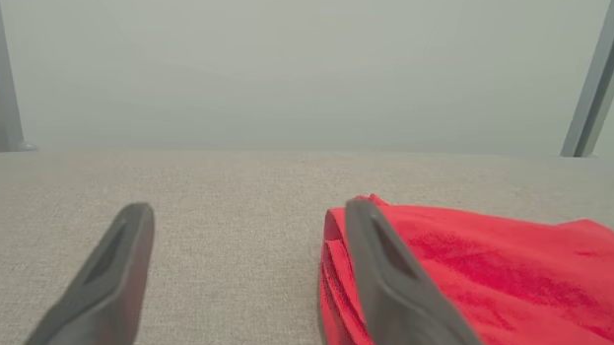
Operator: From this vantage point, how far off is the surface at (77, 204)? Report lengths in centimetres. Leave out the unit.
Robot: 38.2
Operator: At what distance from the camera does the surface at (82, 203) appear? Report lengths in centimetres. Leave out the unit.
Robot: 38.6
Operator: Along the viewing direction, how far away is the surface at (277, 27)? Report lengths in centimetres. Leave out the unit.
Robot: 76.5
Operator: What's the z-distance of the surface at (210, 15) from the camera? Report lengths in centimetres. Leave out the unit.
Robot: 74.4
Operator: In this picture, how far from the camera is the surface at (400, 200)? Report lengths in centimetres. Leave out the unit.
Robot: 42.6
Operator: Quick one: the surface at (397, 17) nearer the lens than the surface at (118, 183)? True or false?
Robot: False
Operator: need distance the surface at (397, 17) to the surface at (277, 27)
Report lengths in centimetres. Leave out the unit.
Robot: 19.0
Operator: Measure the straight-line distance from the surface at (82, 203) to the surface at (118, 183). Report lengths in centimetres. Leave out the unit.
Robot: 4.3
